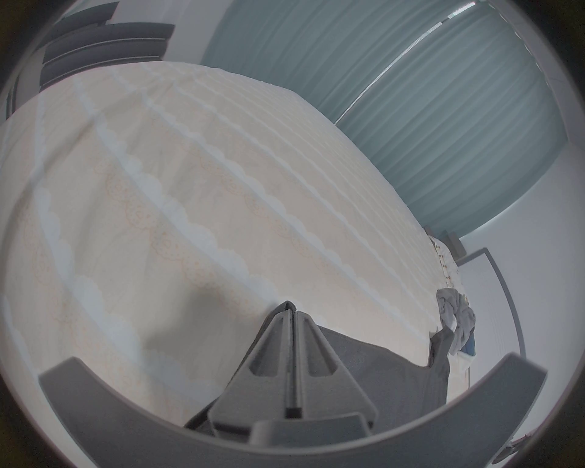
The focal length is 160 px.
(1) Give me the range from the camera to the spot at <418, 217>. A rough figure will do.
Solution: ~1332 mm
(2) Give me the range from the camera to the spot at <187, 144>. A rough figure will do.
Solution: ~126 mm
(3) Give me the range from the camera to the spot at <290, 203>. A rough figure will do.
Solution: ~173 mm
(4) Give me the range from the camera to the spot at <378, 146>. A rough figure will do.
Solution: ~1118 mm
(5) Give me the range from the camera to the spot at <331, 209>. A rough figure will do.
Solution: ~220 mm
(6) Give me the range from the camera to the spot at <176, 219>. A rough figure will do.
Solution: ~94 mm
